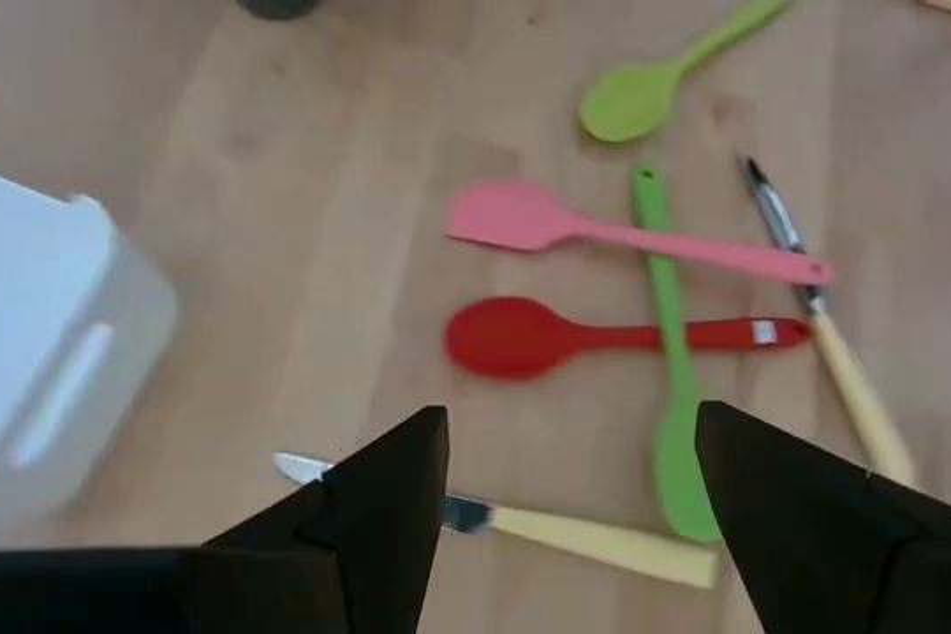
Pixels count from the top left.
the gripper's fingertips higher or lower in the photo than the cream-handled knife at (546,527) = higher
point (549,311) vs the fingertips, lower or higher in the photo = higher
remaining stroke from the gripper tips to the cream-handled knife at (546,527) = 12 centimeters
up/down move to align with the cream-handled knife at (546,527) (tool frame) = down: 13 centimeters
